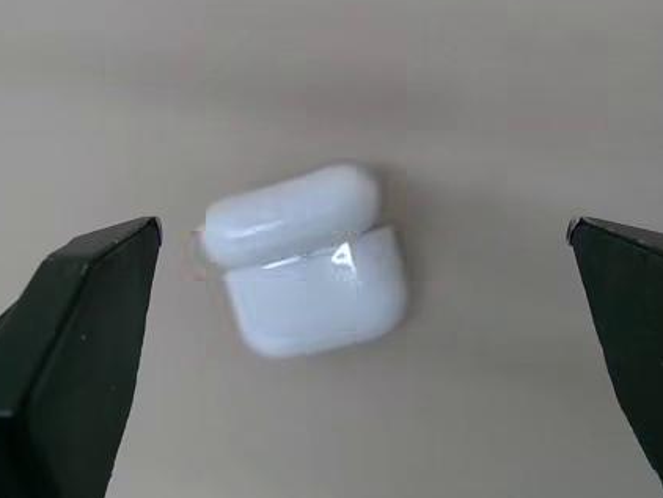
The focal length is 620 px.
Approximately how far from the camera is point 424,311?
16.3 cm

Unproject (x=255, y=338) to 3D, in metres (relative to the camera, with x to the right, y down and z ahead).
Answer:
(-0.020, 0.023, 0.164)

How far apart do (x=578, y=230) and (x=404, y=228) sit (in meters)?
0.067

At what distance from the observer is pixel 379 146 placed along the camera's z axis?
0.544ft

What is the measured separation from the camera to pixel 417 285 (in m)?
0.164

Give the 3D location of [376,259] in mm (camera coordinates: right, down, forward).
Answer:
(12, 3, 166)

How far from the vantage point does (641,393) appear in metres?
0.085

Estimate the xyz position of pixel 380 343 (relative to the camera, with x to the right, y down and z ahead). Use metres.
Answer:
(0.013, 0.025, 0.167)

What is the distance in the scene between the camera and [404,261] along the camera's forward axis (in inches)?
6.54

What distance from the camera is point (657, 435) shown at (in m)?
0.082

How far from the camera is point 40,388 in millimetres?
61

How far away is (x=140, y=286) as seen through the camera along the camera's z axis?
93 mm

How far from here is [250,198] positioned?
160 millimetres
